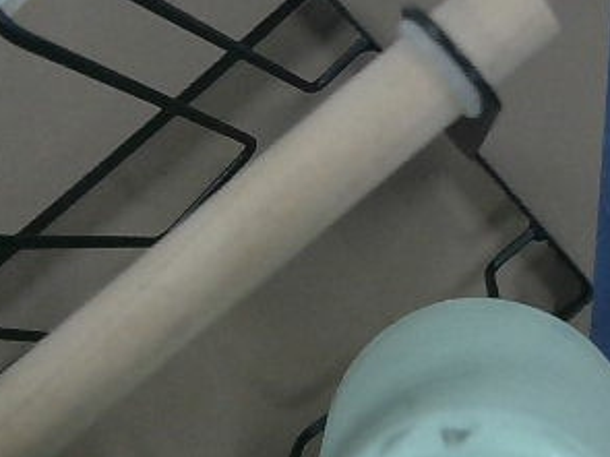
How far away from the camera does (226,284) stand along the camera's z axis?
5.19 inches

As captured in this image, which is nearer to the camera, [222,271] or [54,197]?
[222,271]

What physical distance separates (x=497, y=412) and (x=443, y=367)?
0.069 ft

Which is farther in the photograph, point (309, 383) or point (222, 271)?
point (309, 383)

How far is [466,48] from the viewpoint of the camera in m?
0.124

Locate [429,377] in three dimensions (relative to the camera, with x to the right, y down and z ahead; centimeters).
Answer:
(2.2, 2.6, 17.1)

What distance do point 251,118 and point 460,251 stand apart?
0.079 meters

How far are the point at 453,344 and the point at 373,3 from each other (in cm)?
15.4

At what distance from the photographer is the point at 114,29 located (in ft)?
1.040

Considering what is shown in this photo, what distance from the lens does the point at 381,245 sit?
30.7 centimetres

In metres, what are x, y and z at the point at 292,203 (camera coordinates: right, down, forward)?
(-0.002, -0.003, 0.129)

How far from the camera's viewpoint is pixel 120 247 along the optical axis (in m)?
0.316

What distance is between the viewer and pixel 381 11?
305mm

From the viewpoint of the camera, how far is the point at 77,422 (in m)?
0.137

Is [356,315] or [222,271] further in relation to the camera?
[356,315]

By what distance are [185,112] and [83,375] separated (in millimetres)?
189

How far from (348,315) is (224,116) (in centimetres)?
7.5

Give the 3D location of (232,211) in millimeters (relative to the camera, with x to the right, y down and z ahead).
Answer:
(-10, -2, 130)

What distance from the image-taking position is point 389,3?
30.5 centimetres

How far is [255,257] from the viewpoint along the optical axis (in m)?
0.131

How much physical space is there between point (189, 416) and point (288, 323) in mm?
43
